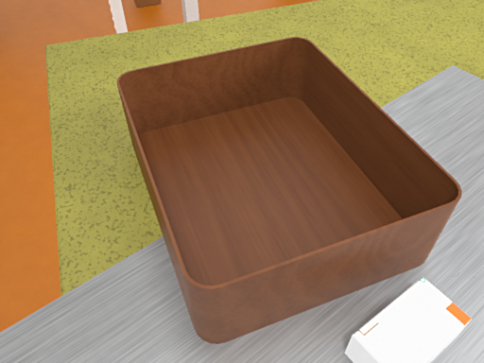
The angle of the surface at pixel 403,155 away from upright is 0°.
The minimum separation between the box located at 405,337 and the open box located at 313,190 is 1.7 centimeters.
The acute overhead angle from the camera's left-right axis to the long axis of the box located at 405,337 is 36°.
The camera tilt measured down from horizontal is 46°.
